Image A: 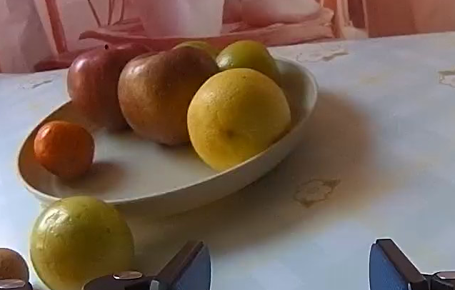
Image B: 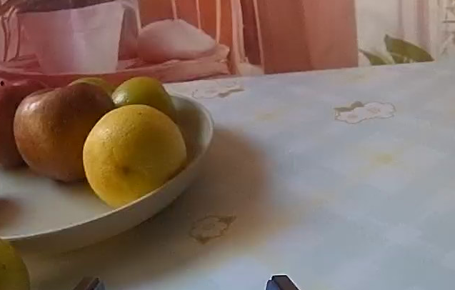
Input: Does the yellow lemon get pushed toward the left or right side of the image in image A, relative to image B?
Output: right
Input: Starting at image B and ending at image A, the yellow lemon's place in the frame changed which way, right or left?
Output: right
